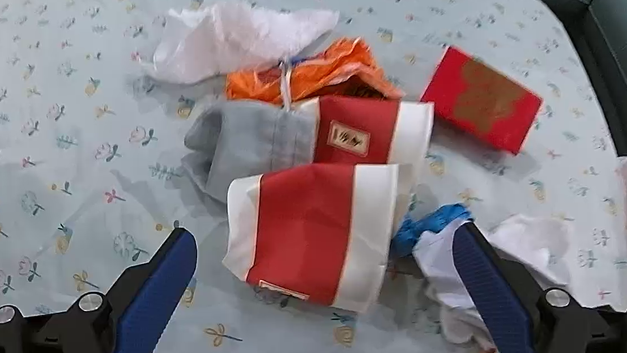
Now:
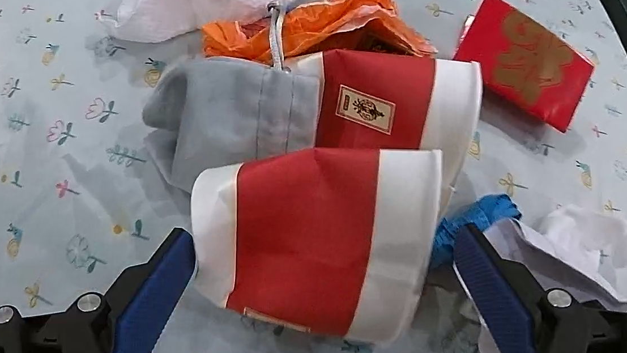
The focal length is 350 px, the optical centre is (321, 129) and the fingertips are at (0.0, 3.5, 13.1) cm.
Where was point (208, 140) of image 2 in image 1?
[237, 159]
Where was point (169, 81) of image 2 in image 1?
[205, 116]
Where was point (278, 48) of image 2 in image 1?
[287, 95]
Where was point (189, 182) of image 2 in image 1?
[221, 189]
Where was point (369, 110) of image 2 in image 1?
[351, 139]
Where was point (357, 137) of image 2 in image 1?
[342, 157]
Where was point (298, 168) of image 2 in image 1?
[301, 177]
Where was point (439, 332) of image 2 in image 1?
[409, 310]
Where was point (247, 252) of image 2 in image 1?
[264, 234]
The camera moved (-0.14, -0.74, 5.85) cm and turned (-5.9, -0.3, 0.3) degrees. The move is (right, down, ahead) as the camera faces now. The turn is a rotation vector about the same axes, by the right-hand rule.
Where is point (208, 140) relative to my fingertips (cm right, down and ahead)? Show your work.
In image 1: (237, 159)
Lens distortion: small
Without the rotation = (237, 159) rotated by (5.9, 0.3, -0.3) degrees = (239, 123)
Disparity in x = 239 - 208 = 31 px
Pixels from centre = 239 - 321 = -82 px
Depth = (focal length · move right - pixels from centre · move ahead) / disparity = (350 · (-0.14) - (-82) · 5.85) / 31 = (-49 - (-479.7)) / 31 = 430.7 / 31 = 13.9 cm
Right of the camera ≈ -4.7 cm
Down from the camera ≈ 0.5 cm
Offset = (right, down, depth) - fingertips = (-4.7, 0.5, 13.9) - (0.0, 3.5, 13.1) = (-4.7, -3.0, 0.8) cm
Is that point where the fingertips would close? no
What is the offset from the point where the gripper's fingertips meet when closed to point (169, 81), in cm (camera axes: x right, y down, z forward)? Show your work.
In image 1: (205, 116)
Lens distortion: too large to triangulate
Estimated depth ≈ 13.9 cm
Right of the camera ≈ -6.6 cm
Down from the camera ≈ -2.1 cm
Offset = (right, down, depth) - fingertips = (-6.6, -2.1, 13.9) - (0.0, 3.5, 13.1) = (-6.6, -5.6, 0.8) cm
Is that point where the fingertips would close? no
